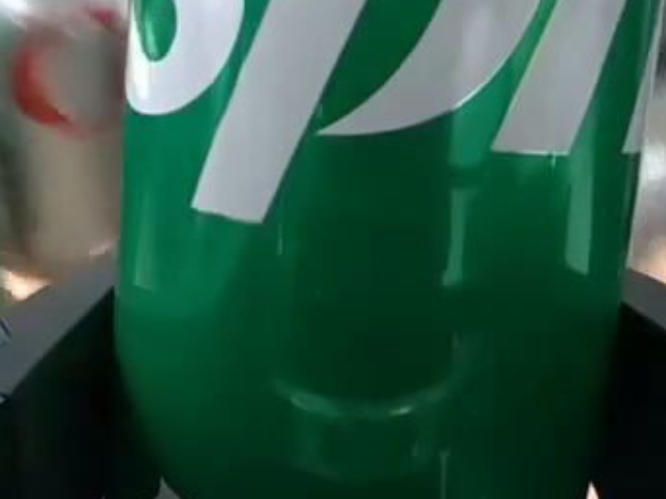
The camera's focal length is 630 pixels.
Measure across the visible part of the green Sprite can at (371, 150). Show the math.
Physical size ≈ 5.7 cm
Edges: (126, 139), (638, 162)
Apparent size = √((638 − 126)² + (162 − 139)²) = 513 px
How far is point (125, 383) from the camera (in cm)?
7.5
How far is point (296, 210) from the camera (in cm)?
6.1
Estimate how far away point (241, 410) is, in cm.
6.5
